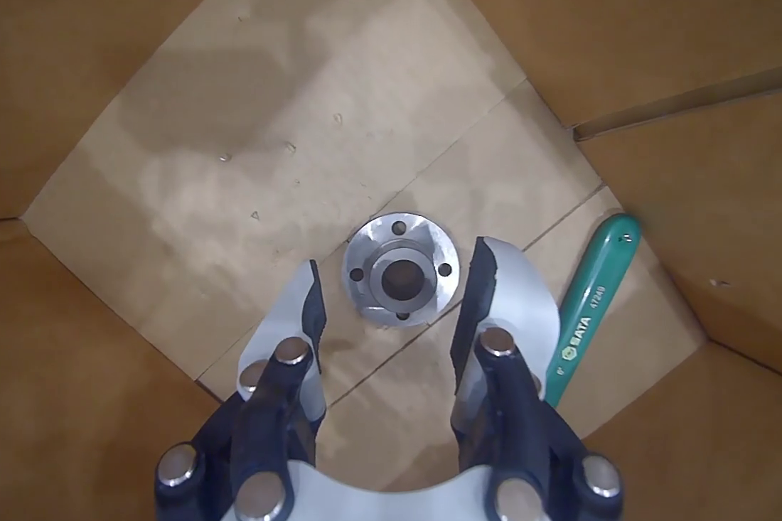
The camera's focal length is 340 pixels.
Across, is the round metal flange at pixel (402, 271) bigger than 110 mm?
no

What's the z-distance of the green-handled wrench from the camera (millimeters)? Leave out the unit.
160

